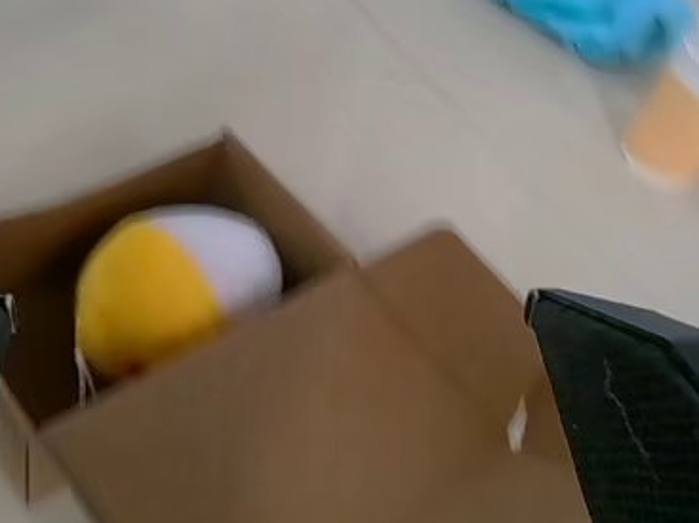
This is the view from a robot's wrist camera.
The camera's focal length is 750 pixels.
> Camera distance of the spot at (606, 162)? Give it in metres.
0.525 metres
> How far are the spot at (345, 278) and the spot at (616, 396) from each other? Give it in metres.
0.194 metres
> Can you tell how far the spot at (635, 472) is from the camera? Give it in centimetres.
8.2 centimetres
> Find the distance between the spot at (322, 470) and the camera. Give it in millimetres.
237 millimetres
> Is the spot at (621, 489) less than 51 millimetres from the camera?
no
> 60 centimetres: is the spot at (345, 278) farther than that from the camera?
no
